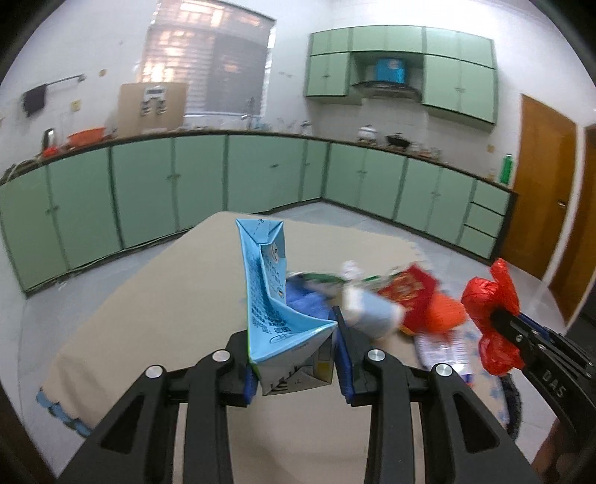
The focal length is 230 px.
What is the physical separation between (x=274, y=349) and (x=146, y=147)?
1.53m

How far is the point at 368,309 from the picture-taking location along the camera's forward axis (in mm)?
235

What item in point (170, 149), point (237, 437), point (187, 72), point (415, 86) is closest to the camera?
point (237, 437)

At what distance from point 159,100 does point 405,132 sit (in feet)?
8.29

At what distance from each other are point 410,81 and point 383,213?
1.73 metres

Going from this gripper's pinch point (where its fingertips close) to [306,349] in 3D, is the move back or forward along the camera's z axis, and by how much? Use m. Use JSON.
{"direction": "back", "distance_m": 0.045}

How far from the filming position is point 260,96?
203.3 cm

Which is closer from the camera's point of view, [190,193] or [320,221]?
[190,193]

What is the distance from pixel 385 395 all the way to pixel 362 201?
2.51 m

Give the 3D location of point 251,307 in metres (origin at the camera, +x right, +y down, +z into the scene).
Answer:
(-0.021, 0.024, 0.100)

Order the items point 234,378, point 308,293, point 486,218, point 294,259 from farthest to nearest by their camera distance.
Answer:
point 486,218, point 294,259, point 308,293, point 234,378

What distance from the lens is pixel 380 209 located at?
7.492 feet

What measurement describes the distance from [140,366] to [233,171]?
1702 mm

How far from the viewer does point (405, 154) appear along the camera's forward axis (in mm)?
1905

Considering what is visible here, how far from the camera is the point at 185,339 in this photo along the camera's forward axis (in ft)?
0.77

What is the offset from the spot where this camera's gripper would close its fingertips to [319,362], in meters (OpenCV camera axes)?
(0.009, 0.014, -0.037)

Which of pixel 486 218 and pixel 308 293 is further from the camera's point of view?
pixel 486 218

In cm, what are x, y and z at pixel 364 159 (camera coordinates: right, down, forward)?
(70.3, -100.2, 220.6)

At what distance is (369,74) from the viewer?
2164 millimetres

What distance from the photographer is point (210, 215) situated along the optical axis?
1667mm

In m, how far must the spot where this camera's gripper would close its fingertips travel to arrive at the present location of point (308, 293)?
0.10

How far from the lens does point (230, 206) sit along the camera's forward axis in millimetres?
1782

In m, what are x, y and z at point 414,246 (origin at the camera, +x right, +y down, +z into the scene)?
(0.294, -0.018, 0.526)

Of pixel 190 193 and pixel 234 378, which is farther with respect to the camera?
pixel 190 193

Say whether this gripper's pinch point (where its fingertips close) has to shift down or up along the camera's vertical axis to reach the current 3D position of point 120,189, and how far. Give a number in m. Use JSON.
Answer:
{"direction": "up", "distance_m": 0.432}

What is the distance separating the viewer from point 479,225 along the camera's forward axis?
161.3 centimetres

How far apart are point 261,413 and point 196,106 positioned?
224.2 cm
